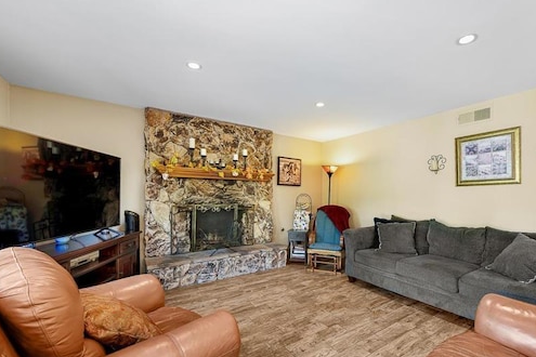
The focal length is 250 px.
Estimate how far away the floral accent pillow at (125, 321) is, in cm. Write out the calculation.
Edge pixels: (80, 295), (160, 332)
True span ≈ 37.3 cm
Span in pixels = √((160 − 80)² + (332 − 295)²) = 88 px
Distance from the camera = focal length × true span / span in pixels = 250 × 37.3 / 88 = 106.0 cm
